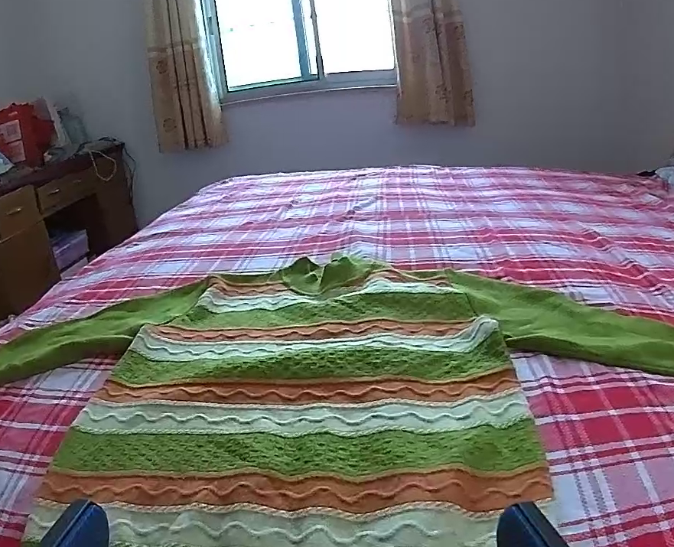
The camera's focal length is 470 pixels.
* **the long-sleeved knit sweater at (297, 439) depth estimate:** 35 cm
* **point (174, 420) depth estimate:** 38 cm
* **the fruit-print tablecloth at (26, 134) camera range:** can't see any fruit-print tablecloth
